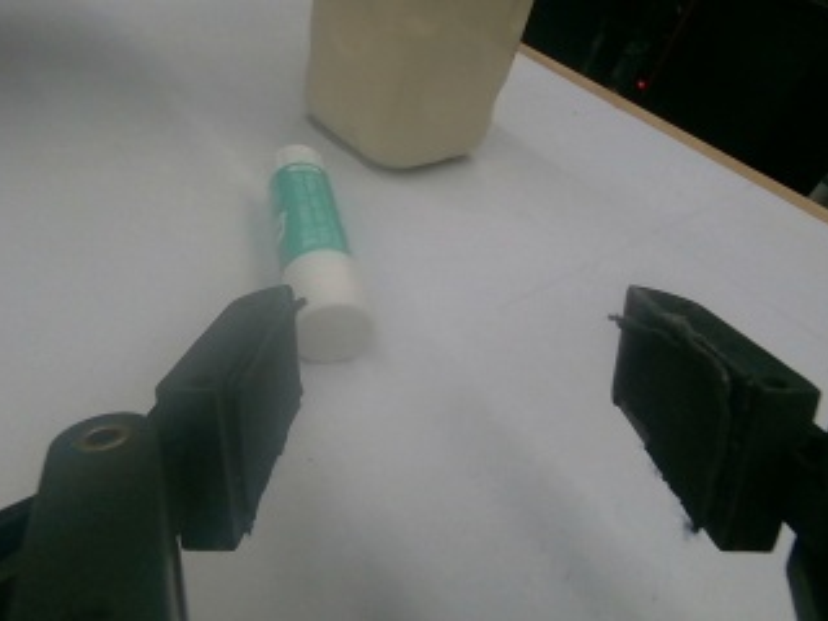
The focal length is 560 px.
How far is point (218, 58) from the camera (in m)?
0.332
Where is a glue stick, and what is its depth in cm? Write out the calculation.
Position in the image: (316, 262)
Edge pixels: (281, 260), (347, 246)
Apparent size = √((347 − 281)² + (260 − 246)²) = 67 px
Actual size ≈ 2.1 cm
Depth = focal length × actual size ÷ apparent size = 560 × 2.1 ÷ 67 = 17.6 cm
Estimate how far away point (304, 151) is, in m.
0.221
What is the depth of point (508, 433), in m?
0.173
